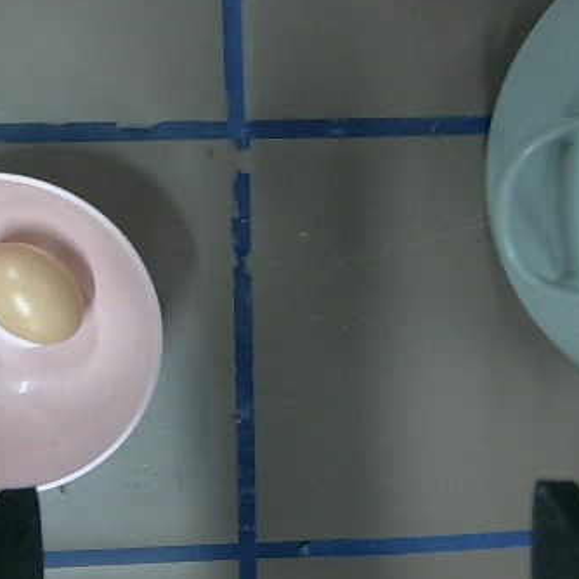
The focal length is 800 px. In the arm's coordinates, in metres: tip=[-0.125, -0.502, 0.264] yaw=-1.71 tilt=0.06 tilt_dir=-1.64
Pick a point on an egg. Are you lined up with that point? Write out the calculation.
Egg: pixel (30, 293)
Spot straight below the gripper: (215, 271)
Error right in the picture ≈ -0.091 m
Error up in the picture ≈ -0.002 m
Picture right, in the arm's axes = (cos(yaw), sin(yaw)) = (cos(-1.71), sin(-1.71)) = (-0.139, -0.990)
Picture up, in the arm's axes = (-sin(yaw), cos(yaw)) = (0.990, -0.139)
Move = error right × picture right + error up × picture up = -0.091 × (-0.139, -0.990) + (-0.002) × (0.990, -0.139) = (0.011, 0.090) m
Target = tip + move = (-0.125, -0.502) + (0.011, 0.090) = (-0.114, -0.412) m
Length of the move = √(0.011² + 0.090²) = 0.091 m
Lined up (within 0.02 m)? 0.091 ≥ 0.02, so no
